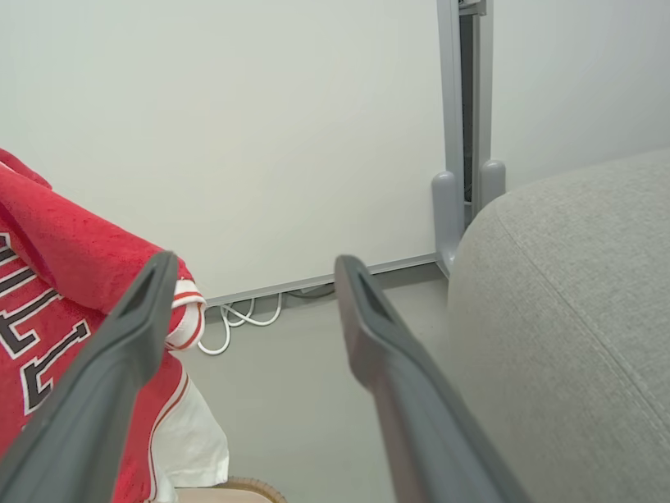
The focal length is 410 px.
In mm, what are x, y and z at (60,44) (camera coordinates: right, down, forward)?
(-407, -312, 527)

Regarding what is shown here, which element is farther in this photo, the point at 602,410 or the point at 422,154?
the point at 422,154

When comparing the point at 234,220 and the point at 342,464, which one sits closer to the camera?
the point at 342,464

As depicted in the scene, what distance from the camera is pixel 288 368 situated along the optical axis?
73.5 centimetres

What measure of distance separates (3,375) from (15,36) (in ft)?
1.982

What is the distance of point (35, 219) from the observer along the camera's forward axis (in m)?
0.167

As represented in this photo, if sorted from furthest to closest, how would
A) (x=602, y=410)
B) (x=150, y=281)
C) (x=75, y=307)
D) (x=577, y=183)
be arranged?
(x=577, y=183)
(x=602, y=410)
(x=75, y=307)
(x=150, y=281)

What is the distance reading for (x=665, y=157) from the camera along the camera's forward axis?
0.419m

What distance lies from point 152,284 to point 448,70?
0.658 m

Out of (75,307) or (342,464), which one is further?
(342,464)

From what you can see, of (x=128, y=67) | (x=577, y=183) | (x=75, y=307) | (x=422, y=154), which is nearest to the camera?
(x=75, y=307)

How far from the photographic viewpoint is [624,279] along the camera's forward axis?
0.297 m

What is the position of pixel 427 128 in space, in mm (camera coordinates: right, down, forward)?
(147, -200, 686)

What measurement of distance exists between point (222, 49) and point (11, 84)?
344 millimetres

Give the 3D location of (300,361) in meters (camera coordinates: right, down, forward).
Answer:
(-0.065, 0.202, 0.745)

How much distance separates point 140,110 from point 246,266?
342 mm

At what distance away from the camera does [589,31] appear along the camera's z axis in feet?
2.103

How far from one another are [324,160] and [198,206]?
23.8cm

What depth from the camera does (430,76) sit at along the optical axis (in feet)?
2.107

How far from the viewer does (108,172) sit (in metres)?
0.638

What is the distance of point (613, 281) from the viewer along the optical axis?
0.301 m

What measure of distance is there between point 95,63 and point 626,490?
0.730 m

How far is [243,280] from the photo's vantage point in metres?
0.795
